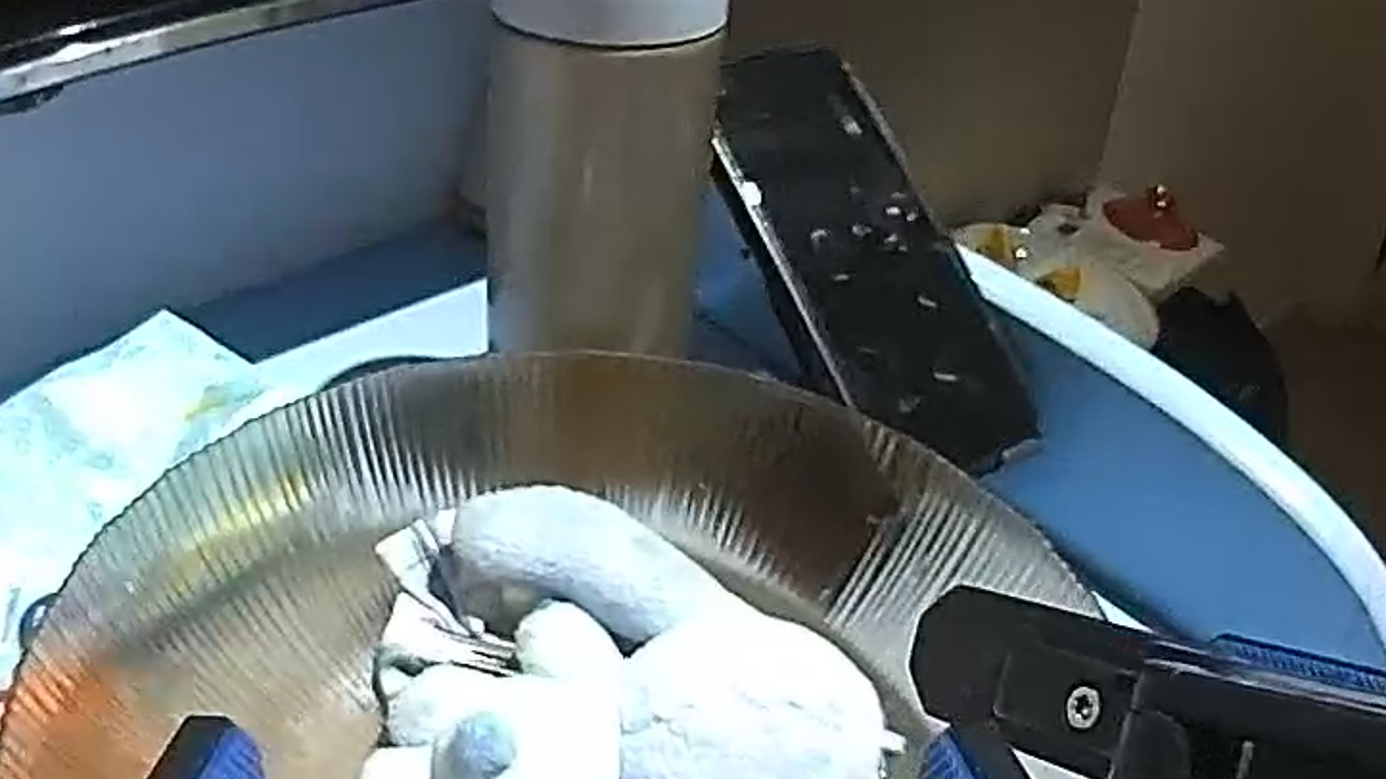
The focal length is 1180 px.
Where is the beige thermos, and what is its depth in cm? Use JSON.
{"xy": [608, 127], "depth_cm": 33.0}
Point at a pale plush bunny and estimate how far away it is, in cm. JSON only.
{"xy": [648, 720], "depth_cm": 28.4}
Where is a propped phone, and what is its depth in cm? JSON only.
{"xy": [873, 261], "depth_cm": 38.2}
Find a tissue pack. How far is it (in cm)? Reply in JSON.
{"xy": [16, 471], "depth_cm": 31.2}
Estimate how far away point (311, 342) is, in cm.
49.1
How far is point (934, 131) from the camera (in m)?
0.834
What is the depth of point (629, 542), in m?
0.327
